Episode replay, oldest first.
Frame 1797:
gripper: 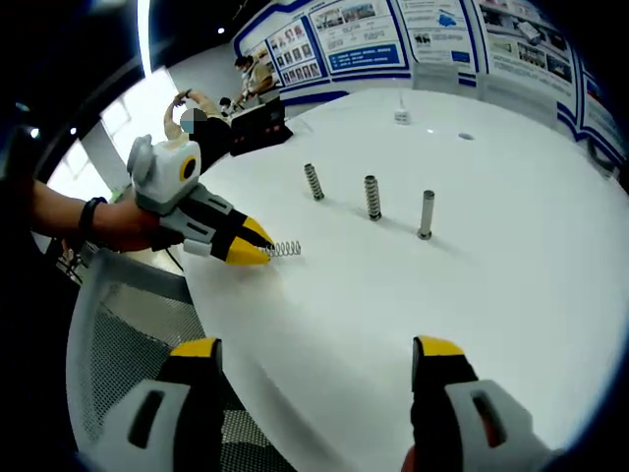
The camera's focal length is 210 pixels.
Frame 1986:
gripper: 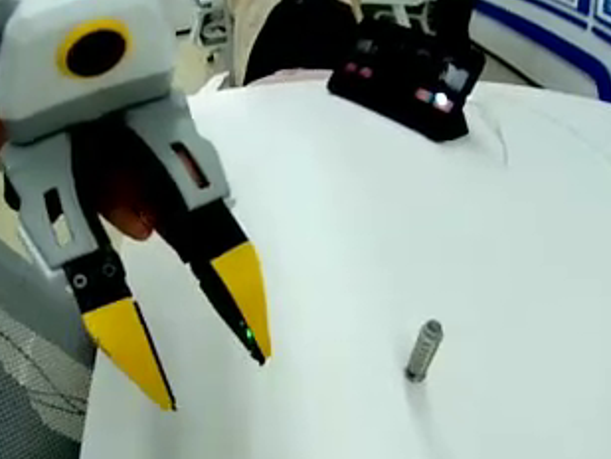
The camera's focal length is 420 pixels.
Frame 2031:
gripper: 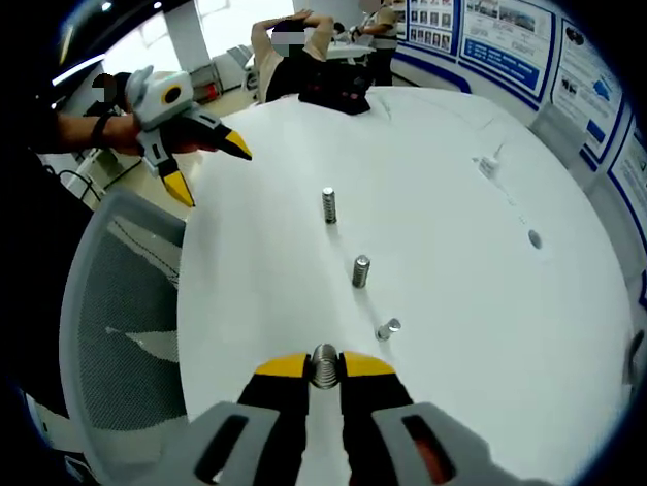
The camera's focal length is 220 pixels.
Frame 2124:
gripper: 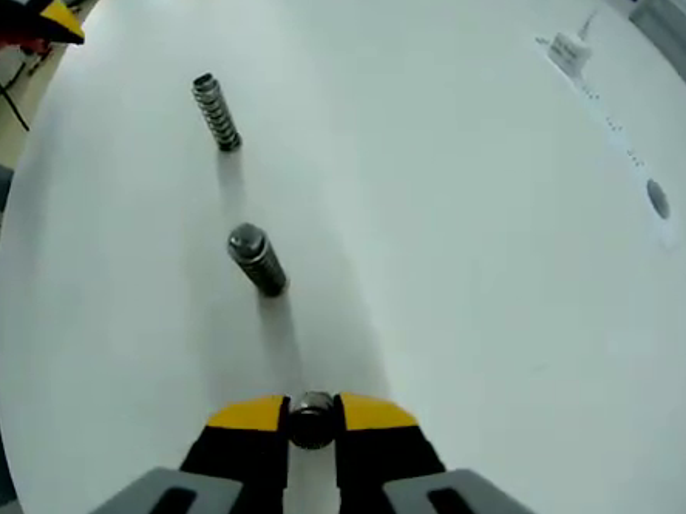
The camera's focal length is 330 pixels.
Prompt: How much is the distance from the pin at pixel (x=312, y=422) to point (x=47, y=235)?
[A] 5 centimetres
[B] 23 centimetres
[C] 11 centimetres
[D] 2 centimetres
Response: B

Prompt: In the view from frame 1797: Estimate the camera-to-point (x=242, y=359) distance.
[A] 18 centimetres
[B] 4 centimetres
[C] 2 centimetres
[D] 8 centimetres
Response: A

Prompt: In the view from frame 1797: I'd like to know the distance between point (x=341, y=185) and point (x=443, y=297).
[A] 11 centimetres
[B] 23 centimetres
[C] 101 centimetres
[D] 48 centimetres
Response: B

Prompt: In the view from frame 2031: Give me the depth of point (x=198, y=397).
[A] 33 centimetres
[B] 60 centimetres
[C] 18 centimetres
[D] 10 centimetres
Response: C

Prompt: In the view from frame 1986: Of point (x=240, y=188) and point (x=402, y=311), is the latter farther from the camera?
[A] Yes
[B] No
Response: B

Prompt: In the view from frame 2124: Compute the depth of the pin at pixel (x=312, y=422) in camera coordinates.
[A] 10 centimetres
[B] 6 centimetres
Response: A

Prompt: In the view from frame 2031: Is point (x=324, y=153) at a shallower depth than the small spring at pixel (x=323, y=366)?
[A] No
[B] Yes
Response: A

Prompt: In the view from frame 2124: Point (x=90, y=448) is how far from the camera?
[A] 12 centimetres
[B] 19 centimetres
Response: A

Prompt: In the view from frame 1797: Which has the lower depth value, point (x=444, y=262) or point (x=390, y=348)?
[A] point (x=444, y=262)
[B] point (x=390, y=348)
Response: B

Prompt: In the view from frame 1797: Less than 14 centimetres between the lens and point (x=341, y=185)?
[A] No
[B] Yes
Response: A

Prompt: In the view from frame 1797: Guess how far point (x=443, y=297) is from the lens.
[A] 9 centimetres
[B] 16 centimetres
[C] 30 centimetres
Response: B

